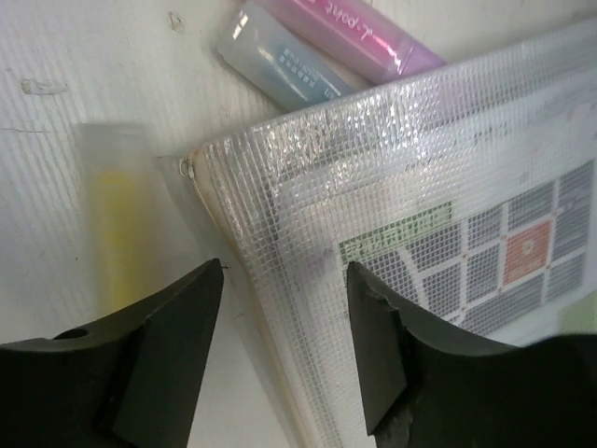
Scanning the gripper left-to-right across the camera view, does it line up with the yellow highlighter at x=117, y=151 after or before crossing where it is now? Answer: before
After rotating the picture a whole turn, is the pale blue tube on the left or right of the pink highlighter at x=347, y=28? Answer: left
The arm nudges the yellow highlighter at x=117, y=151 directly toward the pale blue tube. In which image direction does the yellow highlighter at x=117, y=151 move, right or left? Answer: right
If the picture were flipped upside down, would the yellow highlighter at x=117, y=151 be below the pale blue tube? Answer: no
